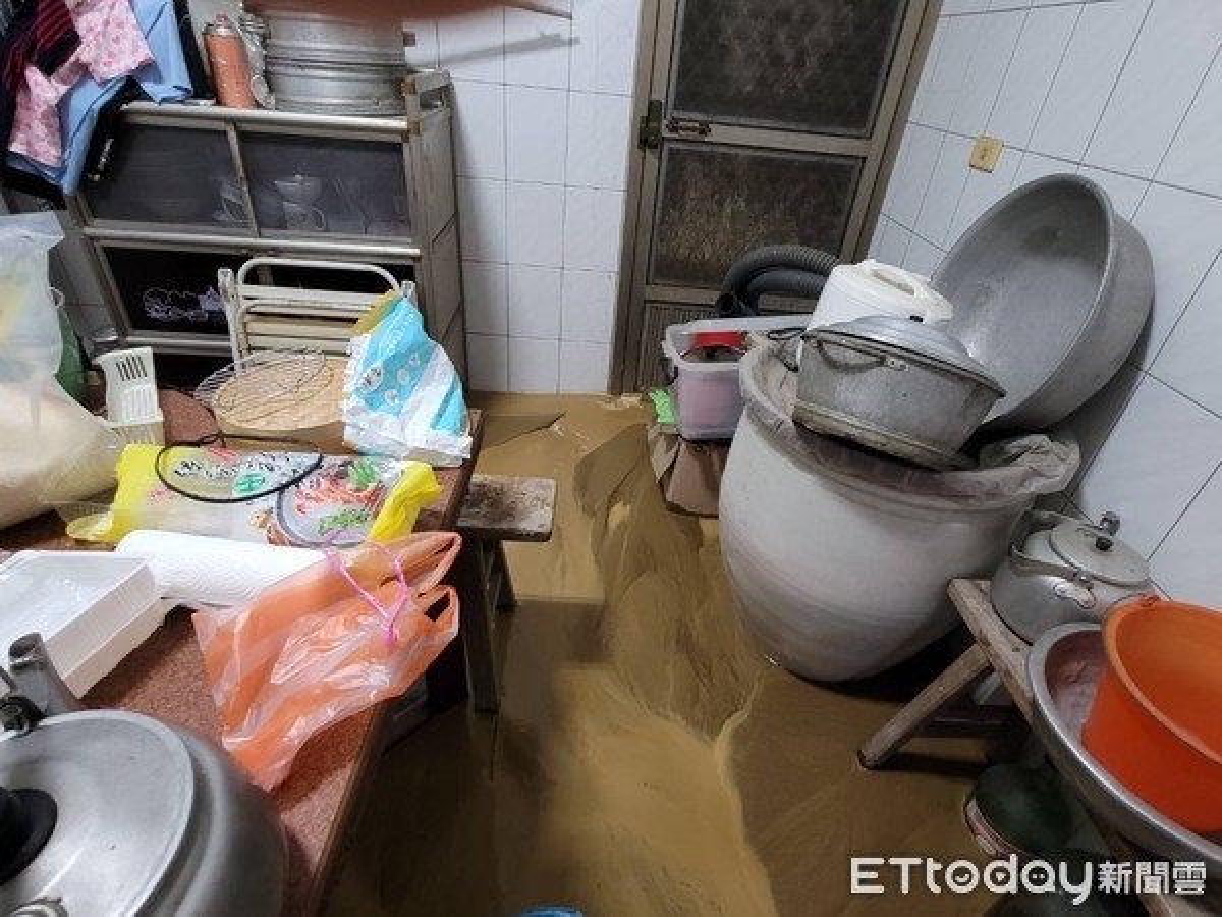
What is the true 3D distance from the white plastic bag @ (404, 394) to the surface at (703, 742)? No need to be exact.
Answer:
Estimated: 1.0 m.
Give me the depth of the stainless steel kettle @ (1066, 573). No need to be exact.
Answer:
1.2 m.
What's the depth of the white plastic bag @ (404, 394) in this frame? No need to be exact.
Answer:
About 1.3 m.
